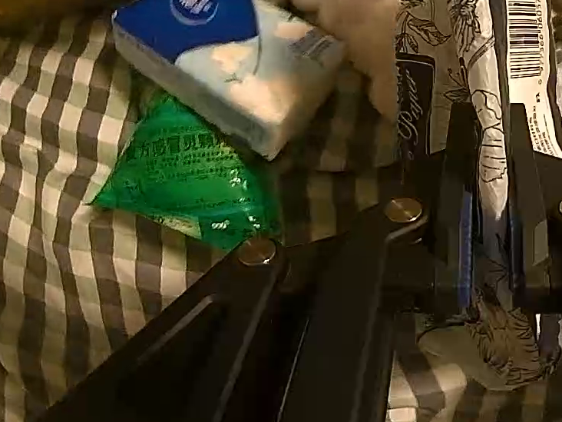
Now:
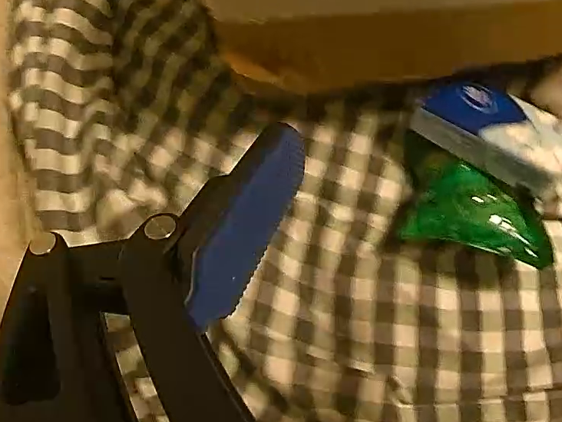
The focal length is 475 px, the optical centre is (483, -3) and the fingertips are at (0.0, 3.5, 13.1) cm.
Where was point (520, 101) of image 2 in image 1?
[264, 5]
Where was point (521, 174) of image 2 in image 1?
[230, 118]
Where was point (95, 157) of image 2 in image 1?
out of view
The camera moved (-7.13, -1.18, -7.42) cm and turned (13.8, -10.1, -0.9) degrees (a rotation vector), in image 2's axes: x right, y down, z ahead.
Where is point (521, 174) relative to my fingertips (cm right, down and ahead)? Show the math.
Match in image 1: (230, 118)
Lens distortion: too large to triangulate
Depth ≈ 19.7 cm
Right of the camera ≈ 1.7 cm
Down from the camera ≈ 7.8 cm
Offset = (right, down, depth) - fingertips = (1.7, 7.8, 19.7) - (0.0, 3.5, 13.1) = (1.7, 4.3, 6.6) cm
Is that point where the fingertips would close? no
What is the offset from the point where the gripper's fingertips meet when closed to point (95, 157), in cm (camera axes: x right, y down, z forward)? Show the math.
Match in image 1: out of view, so can't triangulate
Depth ≈ 14.8 cm
Right of the camera ≈ -17.1 cm
Down from the camera ≈ 7.1 cm
Offset = (right, down, depth) - fingertips = (-17.1, 7.1, 14.8) - (0.0, 3.5, 13.1) = (-17.1, 3.6, 1.7) cm
Is that point where the fingertips would close? no
